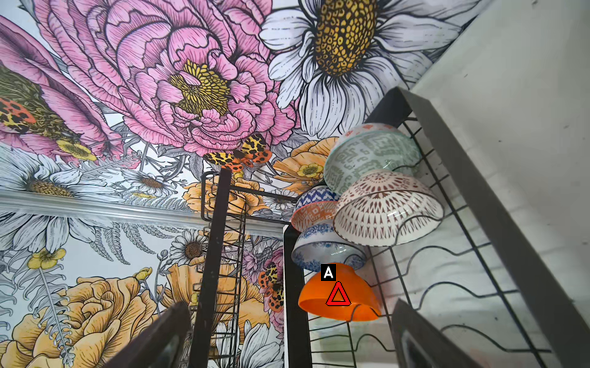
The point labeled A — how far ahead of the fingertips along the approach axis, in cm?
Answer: 11.7 cm
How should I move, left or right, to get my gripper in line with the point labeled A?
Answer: Right
